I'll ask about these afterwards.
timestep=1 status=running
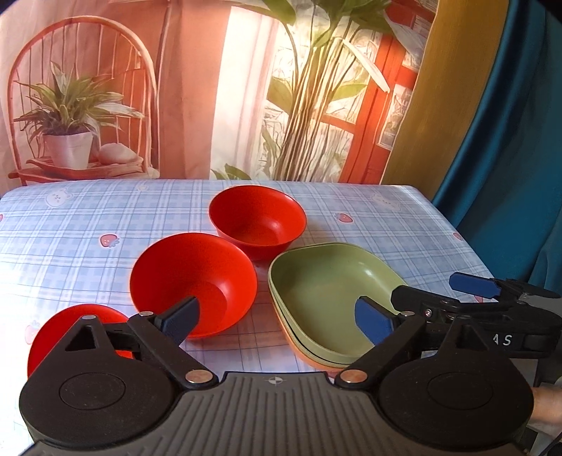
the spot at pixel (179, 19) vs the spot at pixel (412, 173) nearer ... The spot at pixel (179, 19)
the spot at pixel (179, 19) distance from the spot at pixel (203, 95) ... 151 mm
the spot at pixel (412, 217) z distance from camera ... 458 mm
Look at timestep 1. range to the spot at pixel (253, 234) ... 335 mm
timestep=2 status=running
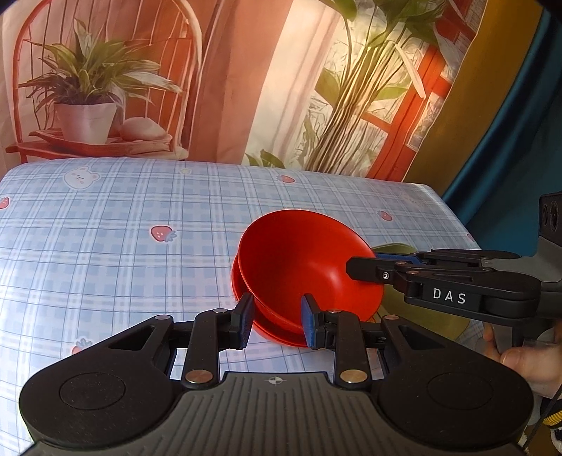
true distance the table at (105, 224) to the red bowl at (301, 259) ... 205 mm
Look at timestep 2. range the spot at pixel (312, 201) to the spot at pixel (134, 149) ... 333 mm
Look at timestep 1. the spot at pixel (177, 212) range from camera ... 343 mm
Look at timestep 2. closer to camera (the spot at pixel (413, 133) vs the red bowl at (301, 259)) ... The red bowl at (301, 259)
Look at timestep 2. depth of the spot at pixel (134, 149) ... 418 mm
